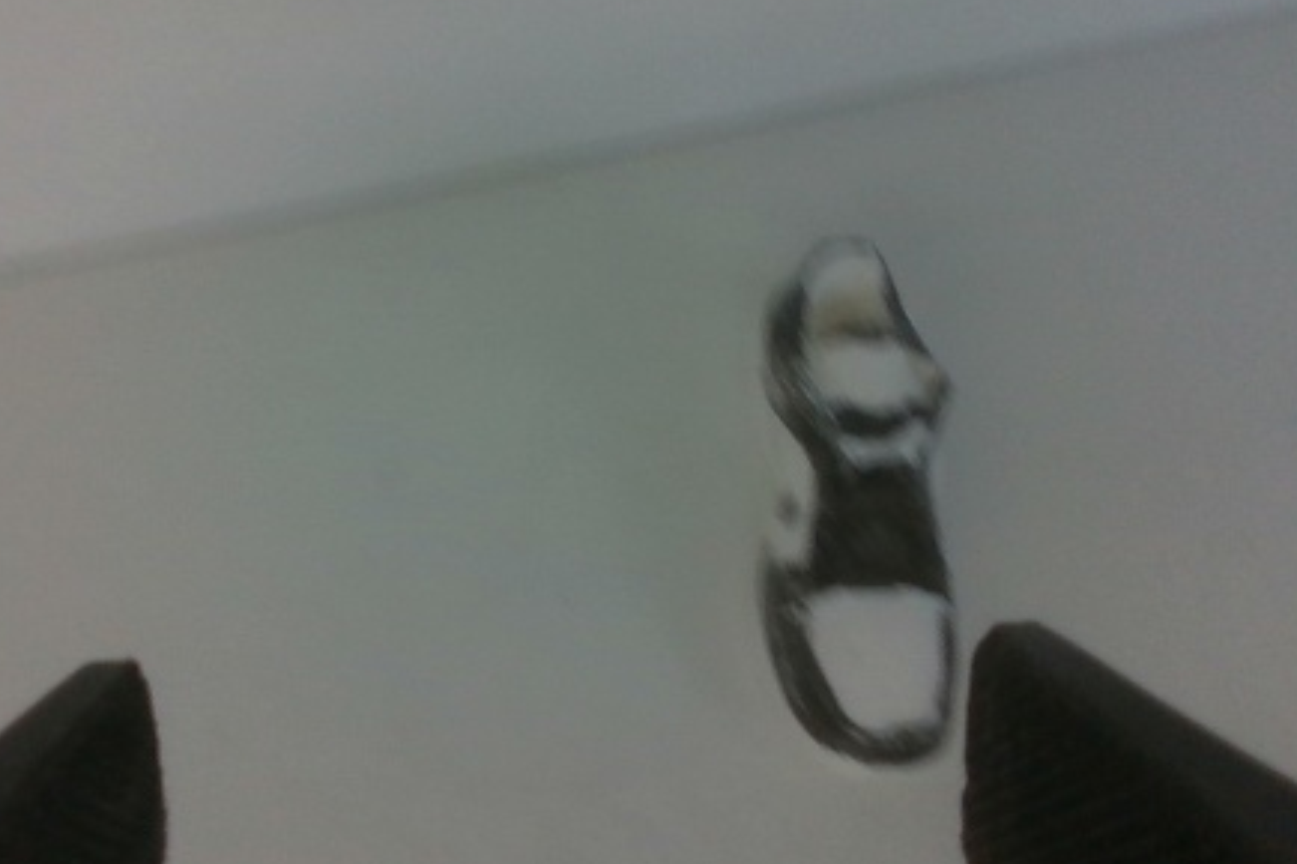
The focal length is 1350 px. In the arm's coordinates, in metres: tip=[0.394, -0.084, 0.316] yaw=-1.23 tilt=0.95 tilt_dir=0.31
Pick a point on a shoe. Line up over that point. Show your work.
Shoe: pixel (856, 497)
Going straight down, the gripper lands: below the picture
Offset right in the picture ≈ 0.094 m
Offset up in the picture ≈ 0.143 m
Picture right, in the arm's axes = (cos(yaw), sin(yaw)) = (cos(-1.23), sin(-1.23)) = (0.334, -0.942)
Picture up, in the arm's axes = (-sin(yaw), cos(yaw)) = (0.942, 0.334)
Move = offset right × picture right + offset up × picture up = 0.094 × (0.334, -0.942) + 0.143 × (0.942, 0.334) = (0.166, -0.041) m
Target = tip + move = (0.394, -0.084) + (0.166, -0.041) = (0.560, -0.125) m
Distance to move = √(0.166² + (-0.041)²) = 0.171 m
Already lined up (within 0.02 m)? 0.171 ≥ 0.02, so no
